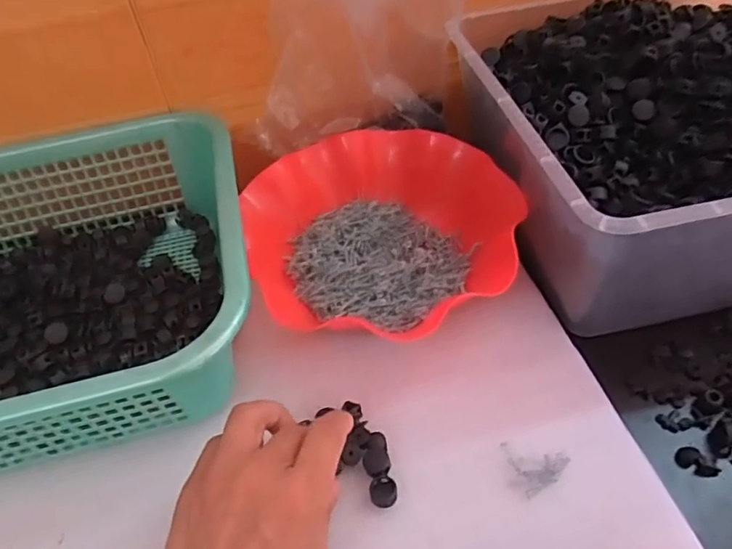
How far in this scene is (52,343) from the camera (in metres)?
0.434

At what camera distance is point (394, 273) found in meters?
0.452

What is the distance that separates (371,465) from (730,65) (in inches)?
15.61

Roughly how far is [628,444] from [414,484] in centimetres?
13.9

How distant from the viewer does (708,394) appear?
1.258 ft

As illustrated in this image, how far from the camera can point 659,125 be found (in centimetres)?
41.7

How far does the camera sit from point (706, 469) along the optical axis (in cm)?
36.3

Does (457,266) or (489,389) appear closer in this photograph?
(489,389)

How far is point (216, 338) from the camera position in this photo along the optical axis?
12.82 inches

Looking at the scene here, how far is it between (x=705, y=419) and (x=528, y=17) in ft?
1.212

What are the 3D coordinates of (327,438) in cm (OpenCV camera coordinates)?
(-2.0, 8.8, 30.4)

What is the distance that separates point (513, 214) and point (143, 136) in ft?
1.091

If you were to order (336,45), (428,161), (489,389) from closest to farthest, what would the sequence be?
(489,389)
(336,45)
(428,161)

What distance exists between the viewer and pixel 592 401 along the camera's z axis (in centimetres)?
38.6

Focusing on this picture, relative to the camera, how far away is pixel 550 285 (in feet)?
1.449

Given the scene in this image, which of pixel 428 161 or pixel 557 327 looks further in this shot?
pixel 428 161

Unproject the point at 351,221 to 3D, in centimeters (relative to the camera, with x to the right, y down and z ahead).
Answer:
(-1.2, -4.6, 50.1)

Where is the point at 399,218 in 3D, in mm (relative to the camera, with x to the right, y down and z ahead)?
(30, -50, 508)

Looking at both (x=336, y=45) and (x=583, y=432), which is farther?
(x=336, y=45)

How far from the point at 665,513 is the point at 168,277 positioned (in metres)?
0.396

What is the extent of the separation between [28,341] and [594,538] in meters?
0.420

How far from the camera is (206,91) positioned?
51.8 centimetres

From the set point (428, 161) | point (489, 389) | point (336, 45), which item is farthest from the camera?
point (428, 161)
